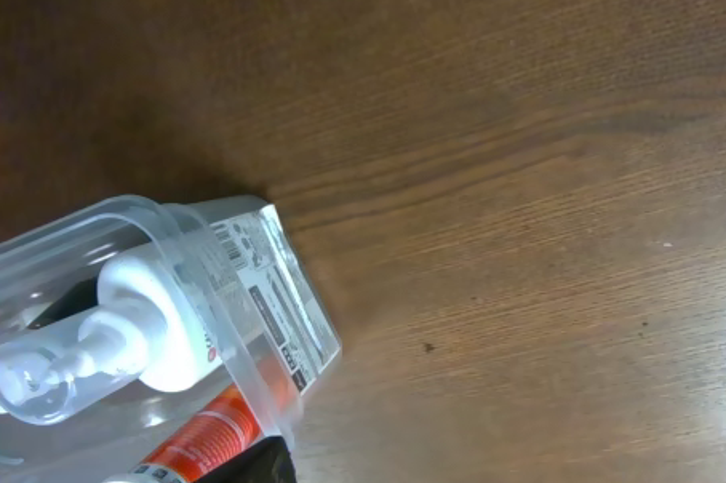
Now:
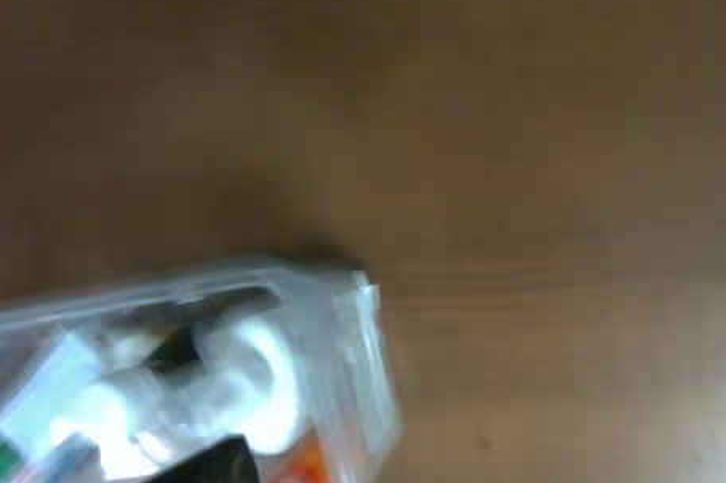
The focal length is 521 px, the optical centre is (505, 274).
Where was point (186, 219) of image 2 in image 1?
[68, 173]
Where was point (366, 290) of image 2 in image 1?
[267, 213]
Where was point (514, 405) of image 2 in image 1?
[448, 303]
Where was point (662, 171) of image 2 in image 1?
[553, 22]
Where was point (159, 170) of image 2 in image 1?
[20, 124]
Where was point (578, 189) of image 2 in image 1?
[465, 60]
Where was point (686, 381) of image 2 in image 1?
[616, 247]
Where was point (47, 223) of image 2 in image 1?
out of view
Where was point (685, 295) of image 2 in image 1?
[600, 156]
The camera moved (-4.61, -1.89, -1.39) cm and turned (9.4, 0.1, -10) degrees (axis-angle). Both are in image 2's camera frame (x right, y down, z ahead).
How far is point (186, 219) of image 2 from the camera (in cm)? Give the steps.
Same point in image 1: (68, 173)
Lens distortion: small
Corrected for the turn = (68, 173) rotated by (-9.4, -0.1, 10) degrees = (95, 187)
Disparity in x = 95 - 186 = -91 px
Pixels from centre = 95 - 505 = -410 px
Depth = (focal length * move right - pixels from centre * move ahead) / disparity = (521 * (-4.61) - (-410) * (-1.39)) / (-91) = (-2401.81 - 569.9) / (-91) = -2971.71 / (-91) = 32.7 cm
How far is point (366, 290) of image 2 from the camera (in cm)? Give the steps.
Same point in image 1: (267, 213)
Lens distortion: small
Corrected for the turn = (267, 213) rotated by (-9.4, -0.1, 10) degrees = (275, 258)
Disparity in x = 275 - 366 = -91 px
Pixels from centre = 275 - 505 = -230 px
Depth = (focal length * move right - pixels from centre * move ahead) / disparity = (521 * (-4.61) - (-230) * (-1.39)) / (-91) = (-2401.81 - 319.7) / (-91) = -2721.51 / (-91) = 29.9 cm
